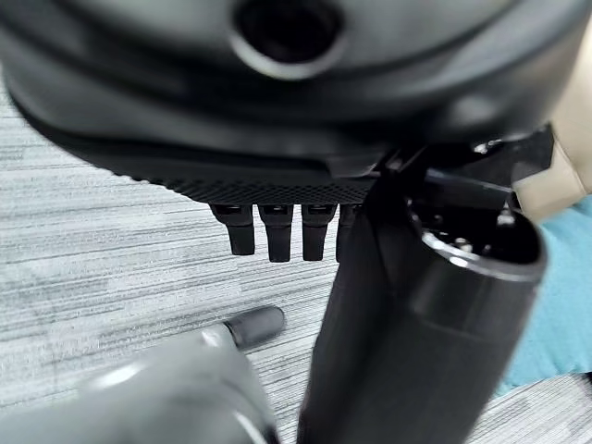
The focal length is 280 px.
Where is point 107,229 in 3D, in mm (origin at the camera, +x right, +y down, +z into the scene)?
(-394, -6, 548)

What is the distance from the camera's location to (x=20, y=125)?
554 millimetres

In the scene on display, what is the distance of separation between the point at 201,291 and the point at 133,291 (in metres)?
0.120

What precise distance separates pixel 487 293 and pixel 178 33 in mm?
57

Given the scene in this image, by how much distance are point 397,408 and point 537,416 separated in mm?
926

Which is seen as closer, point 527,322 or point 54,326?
point 527,322

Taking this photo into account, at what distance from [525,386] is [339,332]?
0.880 m

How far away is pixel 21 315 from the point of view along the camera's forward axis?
1.571 feet

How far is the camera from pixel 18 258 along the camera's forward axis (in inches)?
19.77

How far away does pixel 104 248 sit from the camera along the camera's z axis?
540 mm

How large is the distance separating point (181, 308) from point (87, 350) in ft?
0.537

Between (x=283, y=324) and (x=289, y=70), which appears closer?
(x=289, y=70)

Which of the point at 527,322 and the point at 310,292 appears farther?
the point at 310,292

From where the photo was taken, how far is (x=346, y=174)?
61mm

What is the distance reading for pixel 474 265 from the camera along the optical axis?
0.139ft

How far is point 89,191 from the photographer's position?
1.824ft

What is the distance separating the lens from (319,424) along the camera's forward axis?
6.9 cm

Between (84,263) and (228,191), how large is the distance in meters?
0.606

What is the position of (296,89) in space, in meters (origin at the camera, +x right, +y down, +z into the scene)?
(-0.002, -0.023, 0.045)

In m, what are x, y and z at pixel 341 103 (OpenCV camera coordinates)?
(0.005, -0.022, 0.047)

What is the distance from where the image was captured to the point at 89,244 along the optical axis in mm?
535
